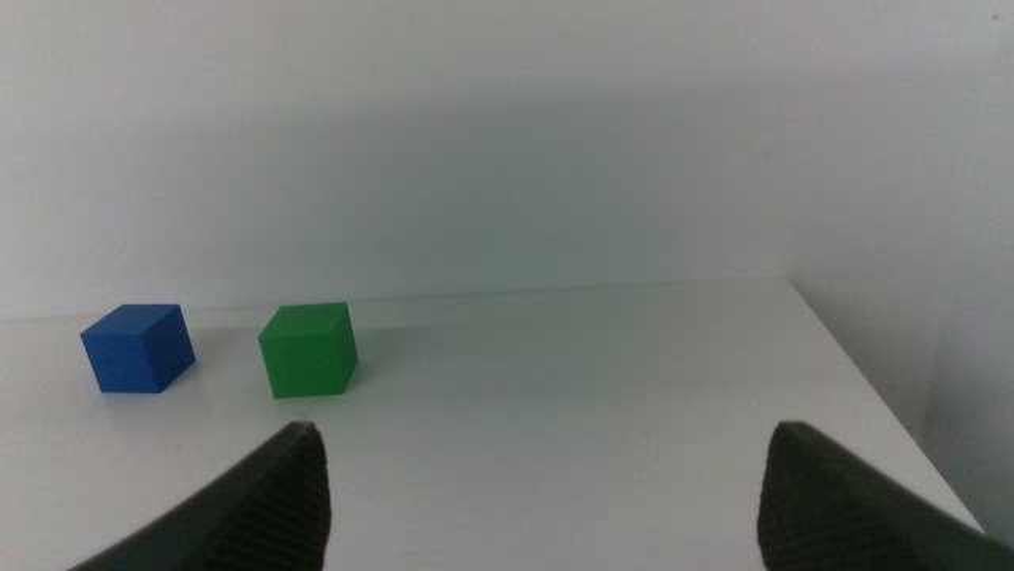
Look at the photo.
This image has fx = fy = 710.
- Compared to 3 cm, is the green cube at (308, 341) wider?
= Yes
- Find the distance between the green cube at (308, 341) and the camera. [cm] Round it.
= 50
- The blue cube at (138, 348) is how far from the camera, in cm? Round it.
= 53
